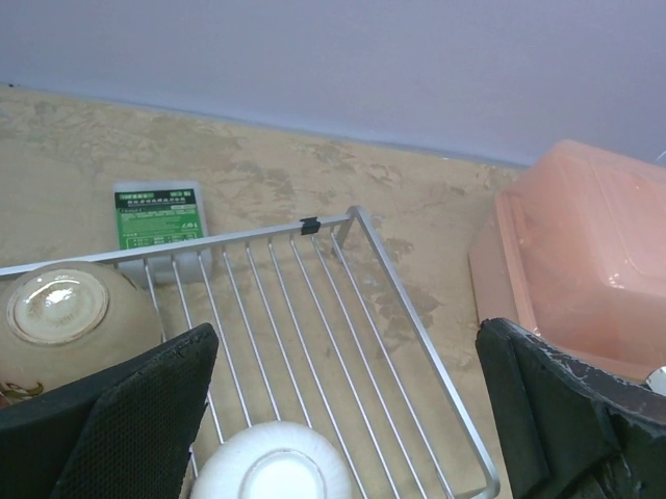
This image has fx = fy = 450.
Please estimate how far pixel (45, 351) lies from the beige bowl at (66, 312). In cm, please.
They're about 2.9 cm apart.
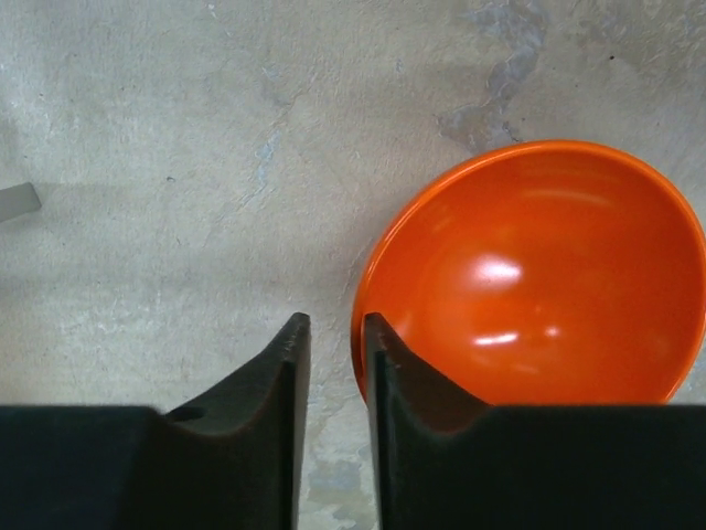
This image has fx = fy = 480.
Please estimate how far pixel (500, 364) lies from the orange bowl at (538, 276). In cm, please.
They're about 3.6 cm apart.
